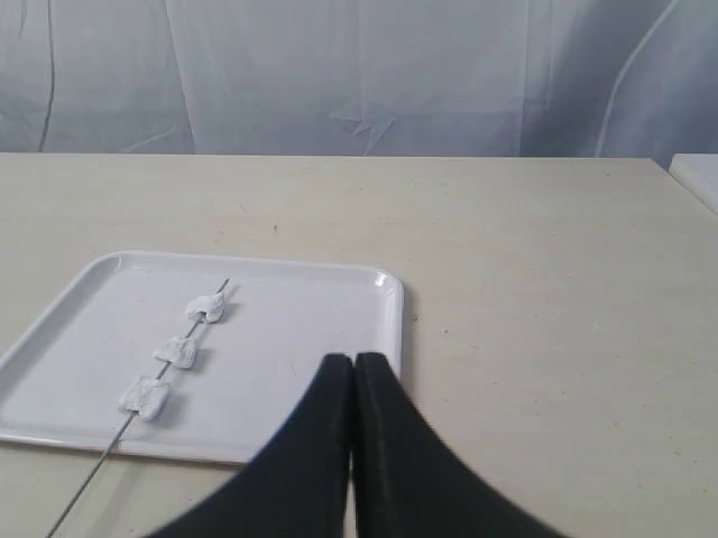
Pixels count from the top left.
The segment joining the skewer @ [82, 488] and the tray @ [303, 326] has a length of 17.1 cm.
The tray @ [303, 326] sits 41.2 cm from the camera.
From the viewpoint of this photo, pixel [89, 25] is 73.5 cm away.
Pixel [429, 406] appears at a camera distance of 35.1 cm.
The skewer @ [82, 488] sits 29.9 cm from the camera.
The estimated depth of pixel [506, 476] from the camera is 30.9 cm.
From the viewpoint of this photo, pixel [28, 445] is 32.2 cm away.
